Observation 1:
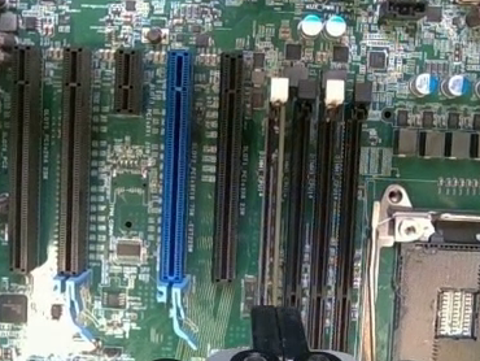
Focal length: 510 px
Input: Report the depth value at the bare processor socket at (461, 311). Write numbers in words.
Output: twenty-one centimetres
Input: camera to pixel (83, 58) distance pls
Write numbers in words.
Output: twenty centimetres
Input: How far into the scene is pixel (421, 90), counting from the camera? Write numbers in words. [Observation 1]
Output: twenty centimetres
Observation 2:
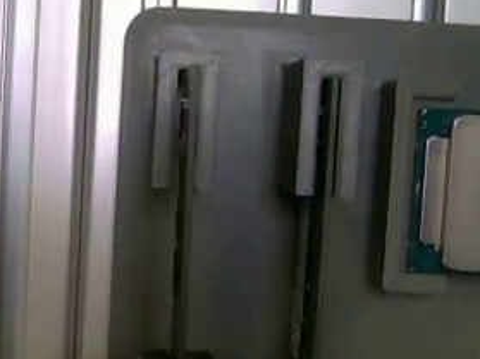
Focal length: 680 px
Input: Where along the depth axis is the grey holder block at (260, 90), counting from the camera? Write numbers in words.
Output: nineteen centimetres
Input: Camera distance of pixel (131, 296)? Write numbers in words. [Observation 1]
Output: twenty-one centimetres
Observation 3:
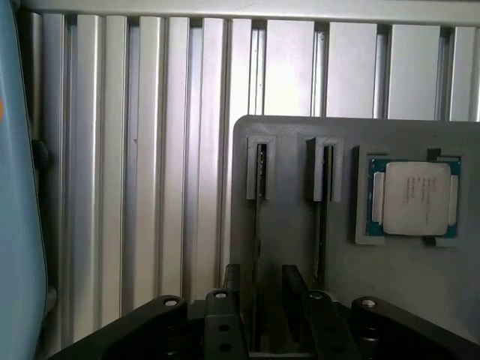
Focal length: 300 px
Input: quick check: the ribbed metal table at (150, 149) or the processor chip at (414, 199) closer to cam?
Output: the processor chip
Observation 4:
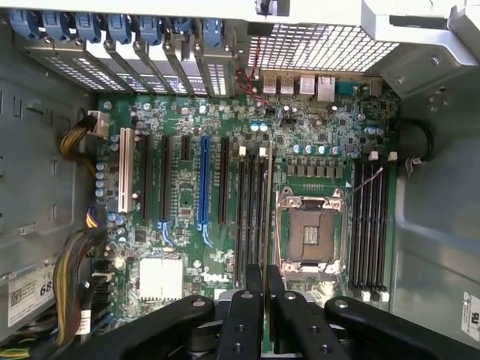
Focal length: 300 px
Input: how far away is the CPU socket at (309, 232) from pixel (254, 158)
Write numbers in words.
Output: ten centimetres
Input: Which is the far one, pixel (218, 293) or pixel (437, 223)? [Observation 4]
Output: pixel (218, 293)
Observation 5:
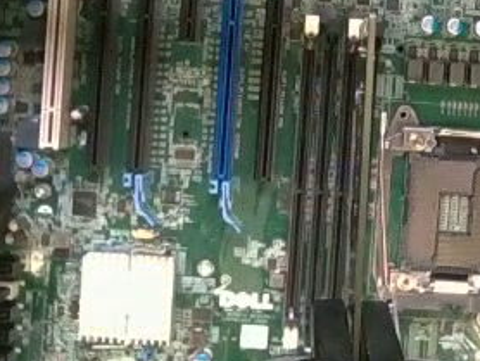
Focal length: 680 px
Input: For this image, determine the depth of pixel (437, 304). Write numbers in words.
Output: thirty-three centimetres
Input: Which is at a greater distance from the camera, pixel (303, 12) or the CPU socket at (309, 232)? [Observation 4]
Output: the CPU socket at (309, 232)
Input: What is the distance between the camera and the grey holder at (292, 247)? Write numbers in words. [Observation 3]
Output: eighteen centimetres
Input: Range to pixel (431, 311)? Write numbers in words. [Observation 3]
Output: eighteen centimetres
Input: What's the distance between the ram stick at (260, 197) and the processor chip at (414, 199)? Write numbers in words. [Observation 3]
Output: nine centimetres
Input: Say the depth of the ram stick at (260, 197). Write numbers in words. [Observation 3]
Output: seventeen centimetres
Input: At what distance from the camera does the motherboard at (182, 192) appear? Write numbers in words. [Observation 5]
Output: thirty-four centimetres
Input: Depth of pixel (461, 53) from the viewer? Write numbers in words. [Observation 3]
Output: nineteen centimetres
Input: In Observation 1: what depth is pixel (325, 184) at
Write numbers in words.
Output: twenty-one centimetres
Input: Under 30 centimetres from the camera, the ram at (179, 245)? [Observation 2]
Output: yes
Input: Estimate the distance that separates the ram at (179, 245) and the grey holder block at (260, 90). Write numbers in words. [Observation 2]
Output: five centimetres
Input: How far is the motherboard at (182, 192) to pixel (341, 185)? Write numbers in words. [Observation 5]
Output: eight centimetres
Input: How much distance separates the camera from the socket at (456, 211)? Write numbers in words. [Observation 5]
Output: thirty-three centimetres
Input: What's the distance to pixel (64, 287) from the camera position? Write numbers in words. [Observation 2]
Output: twenty centimetres
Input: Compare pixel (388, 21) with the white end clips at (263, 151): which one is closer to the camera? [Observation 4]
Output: pixel (388, 21)
